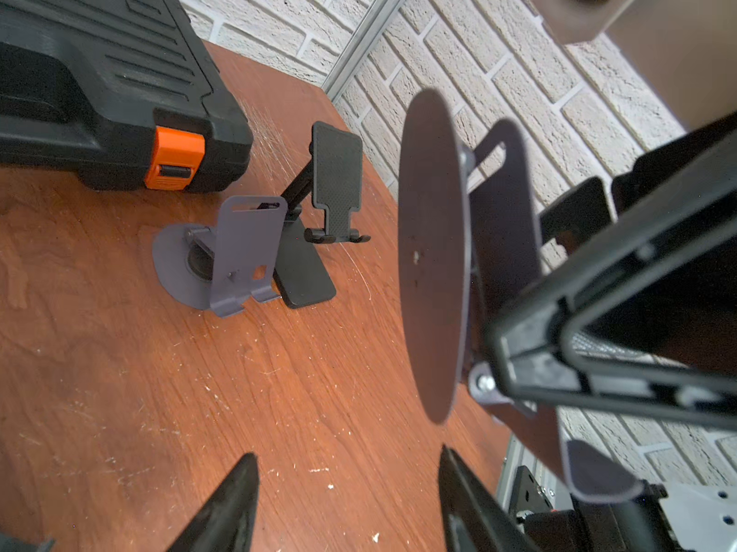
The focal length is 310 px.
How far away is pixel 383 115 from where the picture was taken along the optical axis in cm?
67.6

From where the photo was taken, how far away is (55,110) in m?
0.195

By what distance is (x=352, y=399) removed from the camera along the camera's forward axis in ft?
0.983

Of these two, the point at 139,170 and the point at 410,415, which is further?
the point at 410,415

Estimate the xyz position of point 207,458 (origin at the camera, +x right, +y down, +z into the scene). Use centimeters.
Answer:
(-10.6, 11.3, 19.5)

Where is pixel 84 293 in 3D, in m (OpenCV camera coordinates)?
(-0.188, 0.011, 0.195)

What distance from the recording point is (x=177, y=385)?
205 mm

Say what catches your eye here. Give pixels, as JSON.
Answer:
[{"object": "base disc", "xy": [430, 259]}]

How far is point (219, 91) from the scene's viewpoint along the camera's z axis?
274mm

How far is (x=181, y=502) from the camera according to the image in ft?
0.575

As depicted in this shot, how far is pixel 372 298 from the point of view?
41.0 centimetres

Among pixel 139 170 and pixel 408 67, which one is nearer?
pixel 139 170

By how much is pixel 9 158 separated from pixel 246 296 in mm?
156

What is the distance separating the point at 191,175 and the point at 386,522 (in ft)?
1.051

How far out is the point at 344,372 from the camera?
311mm

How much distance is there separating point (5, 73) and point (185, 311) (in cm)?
16.6

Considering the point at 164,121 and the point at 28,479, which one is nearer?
the point at 28,479

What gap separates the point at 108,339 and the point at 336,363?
0.611ft
